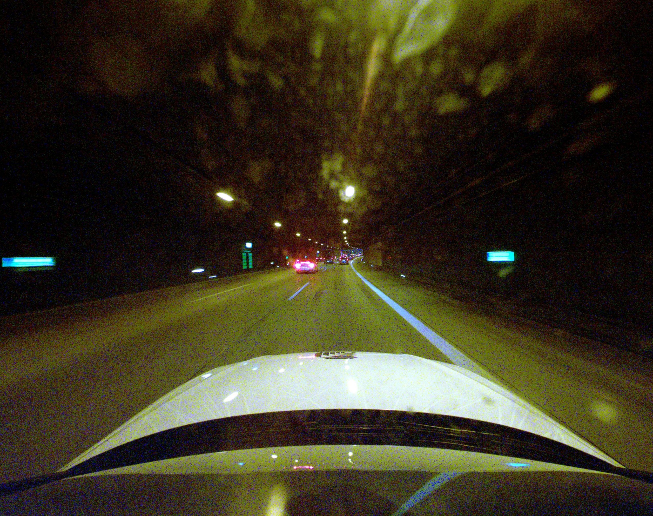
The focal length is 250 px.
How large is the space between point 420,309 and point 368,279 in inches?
396

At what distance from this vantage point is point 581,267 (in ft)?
18.3

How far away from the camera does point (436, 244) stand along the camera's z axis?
45.4 feet

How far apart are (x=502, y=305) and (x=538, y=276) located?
1.22m

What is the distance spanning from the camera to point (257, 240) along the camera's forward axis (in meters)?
32.7

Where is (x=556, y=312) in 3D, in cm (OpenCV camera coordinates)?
(538, 125, 577)

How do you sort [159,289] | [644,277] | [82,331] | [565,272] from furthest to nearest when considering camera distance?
1. [159,289]
2. [565,272]
3. [82,331]
4. [644,277]

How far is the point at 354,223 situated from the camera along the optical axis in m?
27.7

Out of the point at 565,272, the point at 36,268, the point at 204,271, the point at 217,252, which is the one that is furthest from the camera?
the point at 217,252

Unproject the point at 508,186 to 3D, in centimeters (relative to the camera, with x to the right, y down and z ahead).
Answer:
(574, -222, 780)

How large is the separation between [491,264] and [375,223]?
20328mm

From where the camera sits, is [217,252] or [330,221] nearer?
[217,252]

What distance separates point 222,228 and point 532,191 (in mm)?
22596

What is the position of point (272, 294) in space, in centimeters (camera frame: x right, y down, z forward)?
(-224, 149, 1061)

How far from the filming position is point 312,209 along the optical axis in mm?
18981

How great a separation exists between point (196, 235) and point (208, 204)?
4785mm

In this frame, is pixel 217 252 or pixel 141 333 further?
pixel 217 252

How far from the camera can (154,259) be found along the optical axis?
14.8 meters

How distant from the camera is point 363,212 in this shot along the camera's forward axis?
20.8 meters

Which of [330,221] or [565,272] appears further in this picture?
[330,221]

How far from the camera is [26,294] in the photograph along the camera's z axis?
28.7 feet

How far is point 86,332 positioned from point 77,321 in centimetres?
151

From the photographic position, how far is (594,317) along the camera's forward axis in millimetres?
5198
